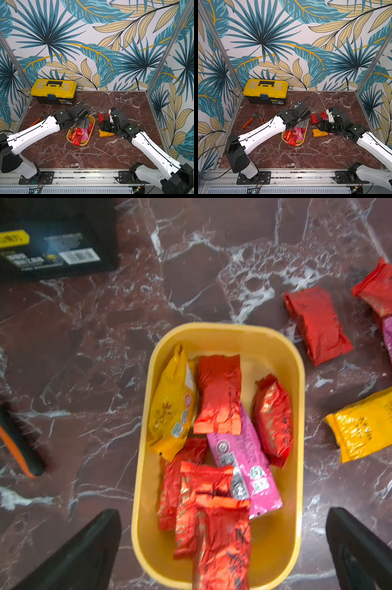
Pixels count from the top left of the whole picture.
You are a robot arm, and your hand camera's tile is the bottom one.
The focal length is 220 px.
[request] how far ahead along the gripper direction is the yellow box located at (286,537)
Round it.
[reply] About 0.08 meters.
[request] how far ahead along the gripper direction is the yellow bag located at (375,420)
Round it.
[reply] About 0.15 meters.
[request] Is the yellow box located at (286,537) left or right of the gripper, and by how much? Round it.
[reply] 0.07 meters right, more or less.
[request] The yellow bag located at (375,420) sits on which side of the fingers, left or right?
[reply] Hmm, right.
